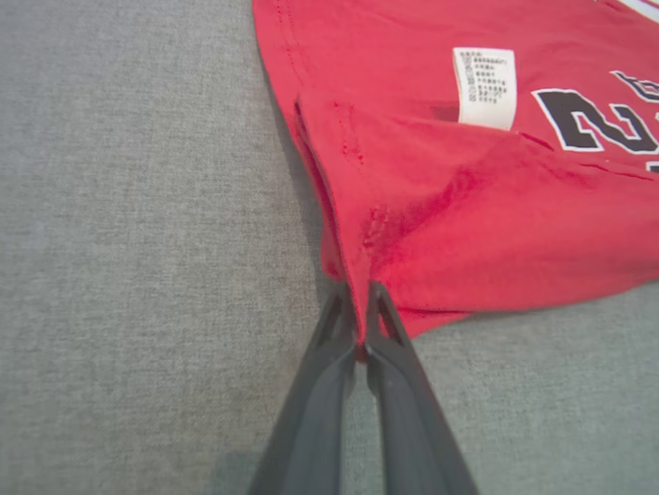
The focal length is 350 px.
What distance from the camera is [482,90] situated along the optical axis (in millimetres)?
137

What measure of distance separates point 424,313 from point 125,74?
0.158m

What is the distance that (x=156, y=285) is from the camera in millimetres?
122

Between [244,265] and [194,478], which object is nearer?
[194,478]

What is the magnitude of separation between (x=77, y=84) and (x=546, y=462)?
23.5cm

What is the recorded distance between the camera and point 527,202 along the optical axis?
0.486 ft

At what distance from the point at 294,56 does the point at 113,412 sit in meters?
0.158

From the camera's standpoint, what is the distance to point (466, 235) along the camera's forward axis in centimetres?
13.6

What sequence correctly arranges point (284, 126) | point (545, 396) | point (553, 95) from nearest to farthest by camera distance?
point (545, 396)
point (284, 126)
point (553, 95)

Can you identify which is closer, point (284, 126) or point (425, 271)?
point (425, 271)

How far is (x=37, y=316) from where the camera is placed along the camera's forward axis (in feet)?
0.375

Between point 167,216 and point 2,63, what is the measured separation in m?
0.105

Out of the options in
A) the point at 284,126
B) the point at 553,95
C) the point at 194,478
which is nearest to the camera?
the point at 194,478

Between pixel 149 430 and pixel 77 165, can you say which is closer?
pixel 149 430

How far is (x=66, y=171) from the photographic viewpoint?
0.135 metres

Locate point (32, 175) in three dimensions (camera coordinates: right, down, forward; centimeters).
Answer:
(-10.4, -2.5, 13.3)

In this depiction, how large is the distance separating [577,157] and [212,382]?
0.629 feet

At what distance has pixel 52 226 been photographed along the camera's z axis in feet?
0.414

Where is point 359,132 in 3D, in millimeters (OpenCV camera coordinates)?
(12, -44, 138)

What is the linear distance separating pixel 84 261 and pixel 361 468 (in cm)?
11.1

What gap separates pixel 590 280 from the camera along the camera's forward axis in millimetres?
141

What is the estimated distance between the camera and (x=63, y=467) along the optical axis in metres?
0.100

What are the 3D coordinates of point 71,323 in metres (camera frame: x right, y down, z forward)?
(-0.079, 0.024, 0.115)
